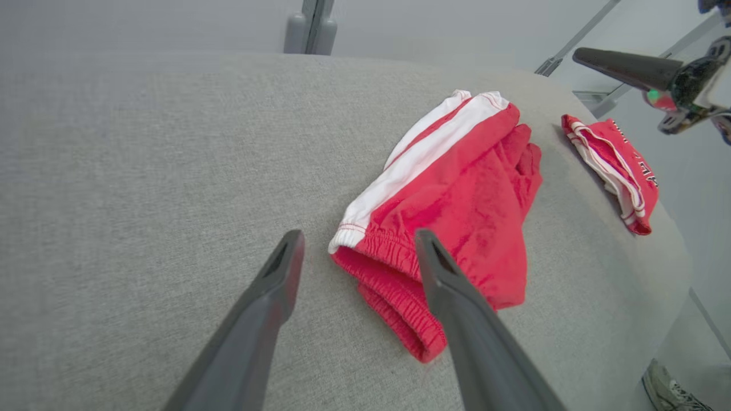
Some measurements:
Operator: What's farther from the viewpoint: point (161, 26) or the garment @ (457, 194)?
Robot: point (161, 26)
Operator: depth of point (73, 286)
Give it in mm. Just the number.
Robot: 147
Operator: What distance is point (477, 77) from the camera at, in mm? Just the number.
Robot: 460
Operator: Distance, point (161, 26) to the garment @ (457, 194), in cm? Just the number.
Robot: 60.5
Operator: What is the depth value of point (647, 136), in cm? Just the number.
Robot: 102.7
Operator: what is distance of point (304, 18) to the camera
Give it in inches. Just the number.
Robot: 22.7
